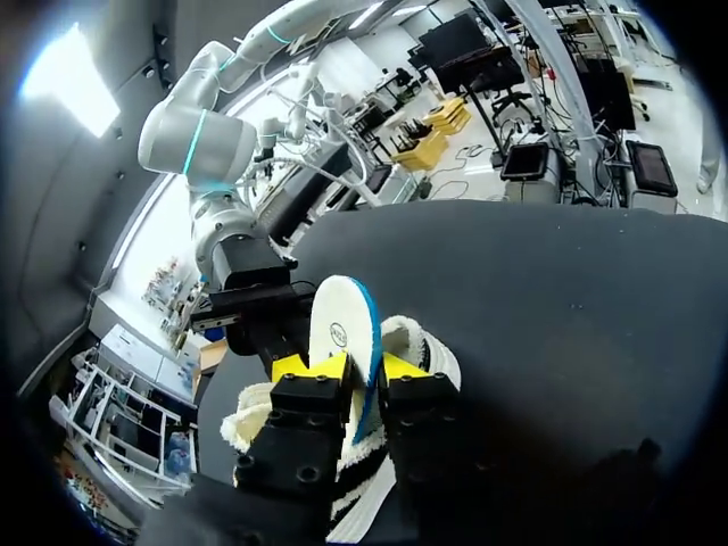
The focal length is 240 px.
The camera's distance to the spot at pixel column 413, row 411 comes out to 7.1 centimetres.
Measured in 3D, the distance from the upright insole @ column 339, row 323 to the spot at pixel column 503, row 117 is 252.0 centimetres.
From the spot at pixel column 273, row 333 to the spot at pixel column 531, row 399 it is 18.4 centimetres.
In the depth comparison of the upright insole @ column 339, row 323 and the spot at pixel column 361, row 92, the closer one is the upright insole @ column 339, row 323.
Straight-line distance, the spot at pixel column 519, row 275 to the spot at pixel column 361, row 92: 563.9 centimetres.
The spot at pixel column 503, row 117 appears at a camera distance of 169.1 centimetres.
From the viewpoint of this photo, the spot at pixel column 288, row 407 is 7.2 centimetres away.
A straight line from the spot at pixel column 413, row 411 to the spot at pixel column 288, row 407 would be 4.4 centimetres long.
